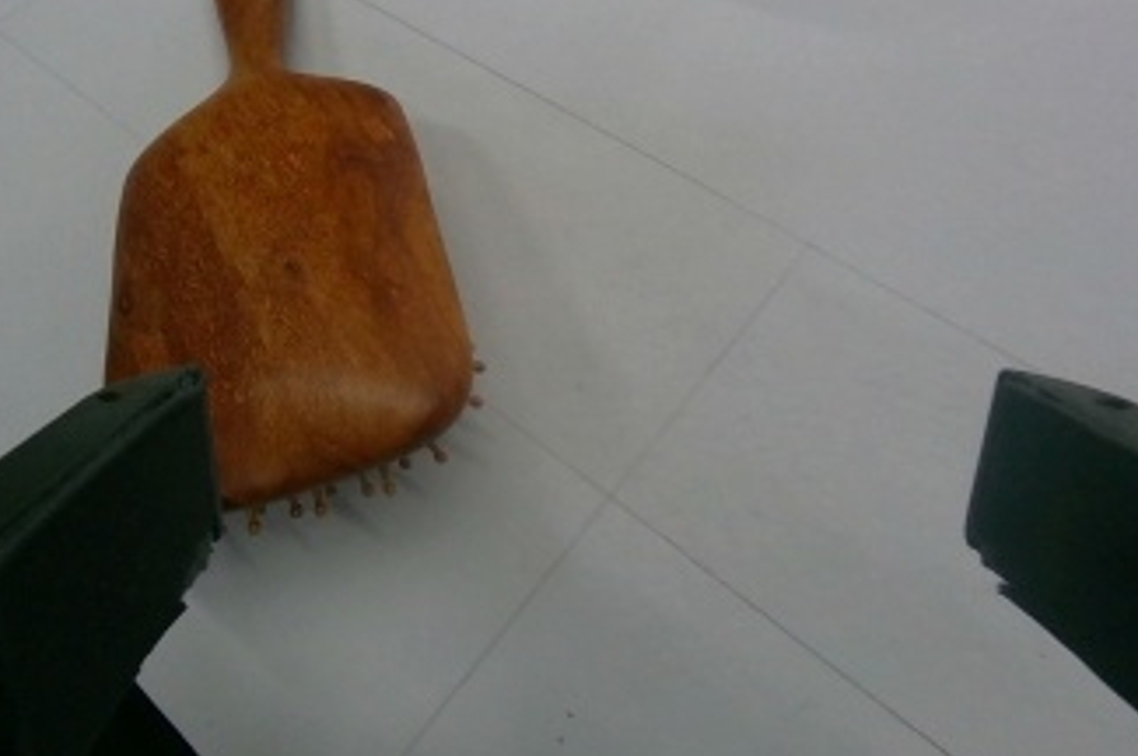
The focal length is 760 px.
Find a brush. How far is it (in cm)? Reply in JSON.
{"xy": [288, 267], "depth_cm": 17.2}
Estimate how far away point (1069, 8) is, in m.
0.24
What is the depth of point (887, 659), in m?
0.17
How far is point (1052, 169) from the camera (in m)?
0.22
